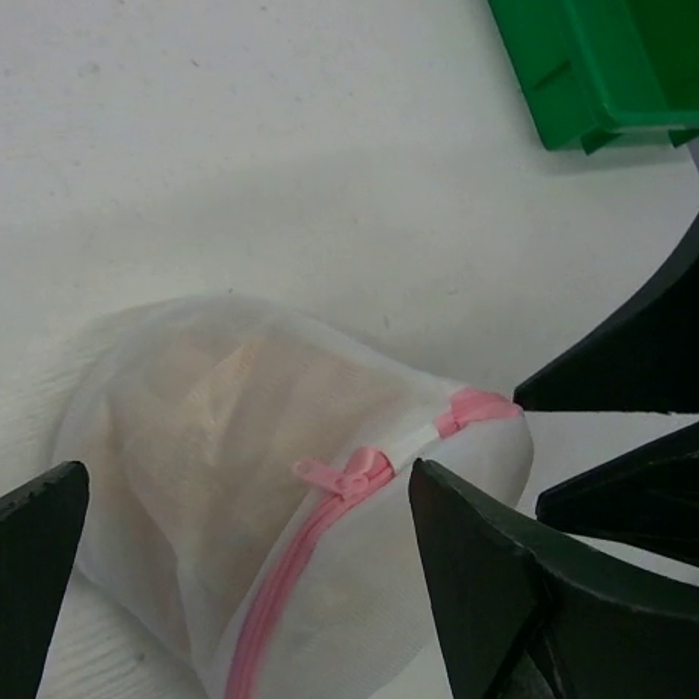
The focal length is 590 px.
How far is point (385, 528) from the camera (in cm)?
19.2
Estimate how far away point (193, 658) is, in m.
0.207
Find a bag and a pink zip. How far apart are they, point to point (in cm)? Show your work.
Bag: at (250, 440), depth ≈ 21.0 cm
Pink zip: at (367, 470), depth ≈ 18.9 cm
Offset in the image plane ≈ 3.9 cm
Depth offset = 21.0 − 18.9 = 2.1 cm
Straight-line distance = √(offset in the image plane² + depth offset²) = √(3.9² + 2.1²) = 4.4 cm
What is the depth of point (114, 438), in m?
0.227
